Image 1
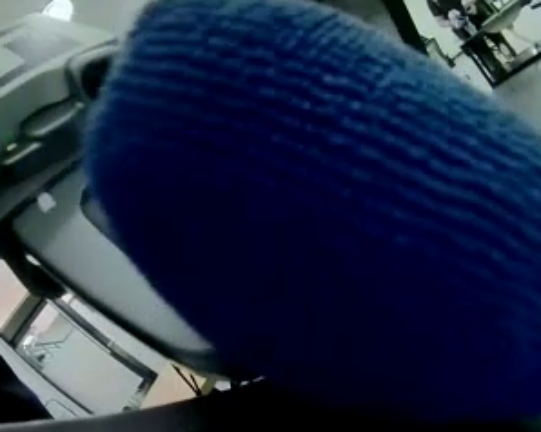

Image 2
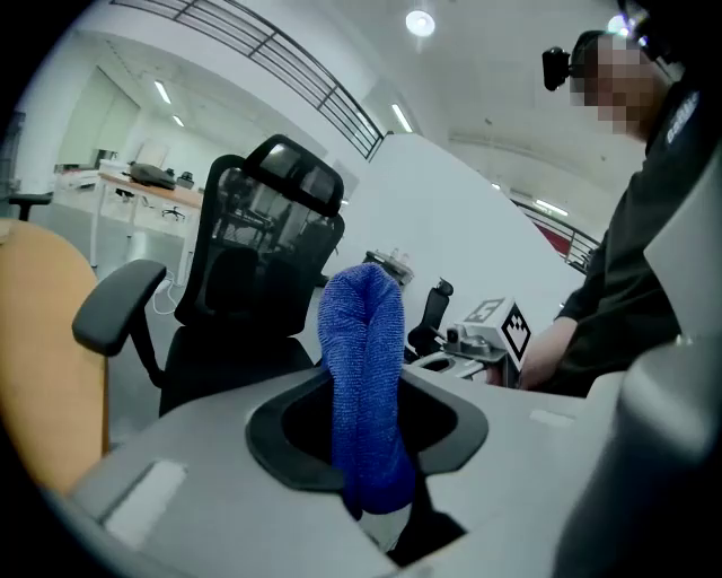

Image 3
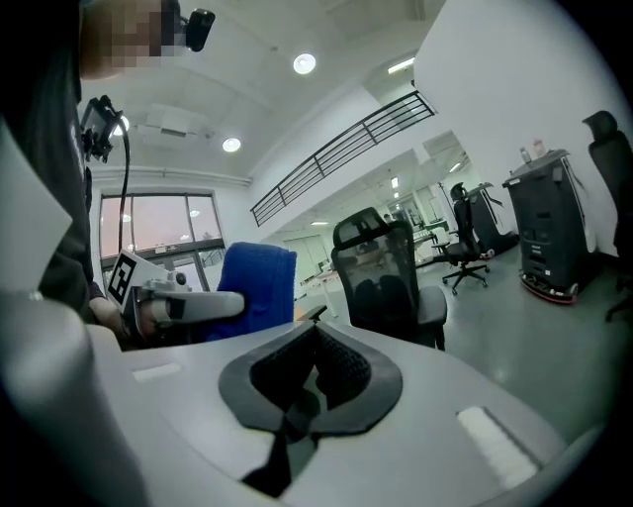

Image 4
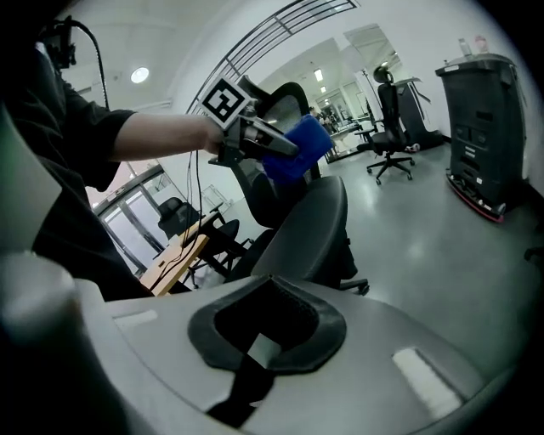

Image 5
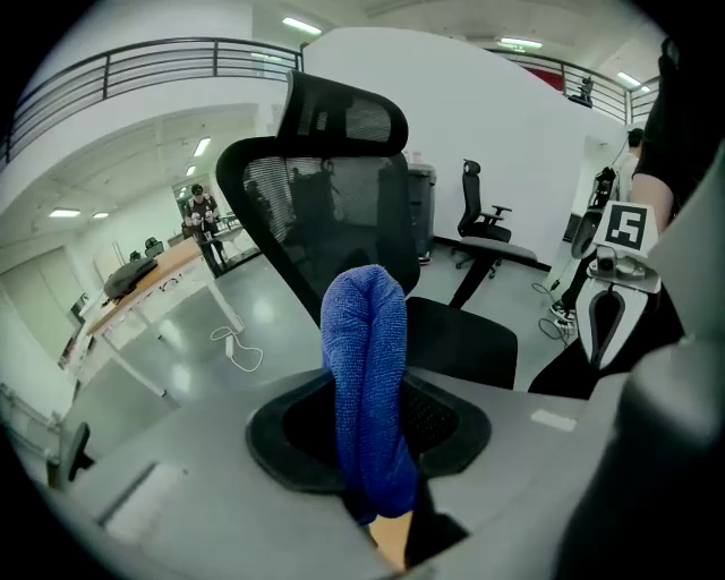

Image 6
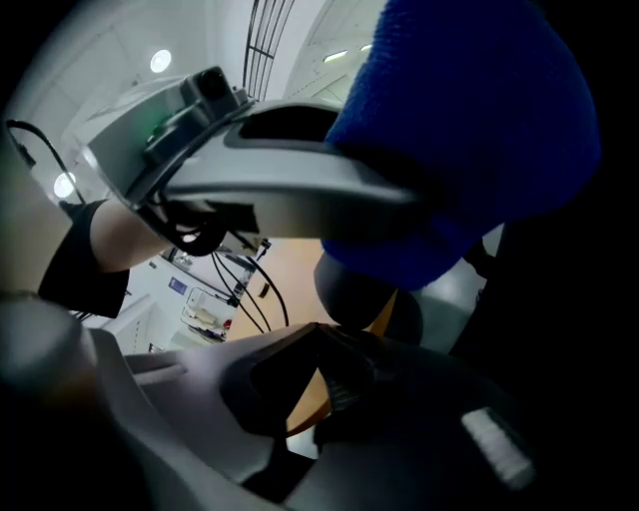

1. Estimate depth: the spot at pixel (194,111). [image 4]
Roughly 3067mm.
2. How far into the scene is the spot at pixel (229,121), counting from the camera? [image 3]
Roughly 2980mm.
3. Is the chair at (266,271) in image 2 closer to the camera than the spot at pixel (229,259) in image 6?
Yes.
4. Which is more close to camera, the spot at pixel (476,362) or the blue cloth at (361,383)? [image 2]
The blue cloth at (361,383).
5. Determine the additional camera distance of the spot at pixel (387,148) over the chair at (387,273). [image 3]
Roughly 1948mm.
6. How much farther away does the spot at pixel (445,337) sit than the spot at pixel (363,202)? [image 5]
Roughly 133mm.
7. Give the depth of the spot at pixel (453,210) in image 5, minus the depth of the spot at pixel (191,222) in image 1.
1910mm.
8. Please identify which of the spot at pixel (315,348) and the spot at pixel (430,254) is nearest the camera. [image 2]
The spot at pixel (315,348).
